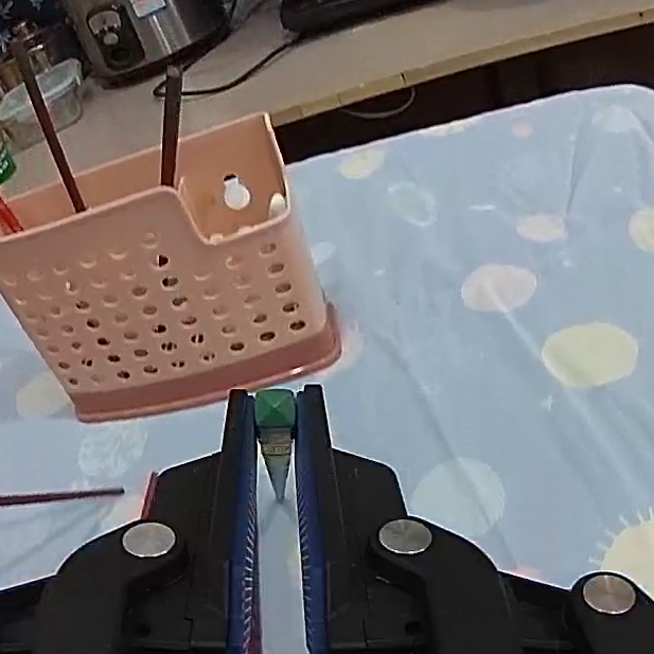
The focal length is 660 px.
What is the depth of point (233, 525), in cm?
7.9
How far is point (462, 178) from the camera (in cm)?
50.9
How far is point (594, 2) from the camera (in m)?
0.666
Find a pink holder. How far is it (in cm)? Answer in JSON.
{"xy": [164, 298], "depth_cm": 36.4}
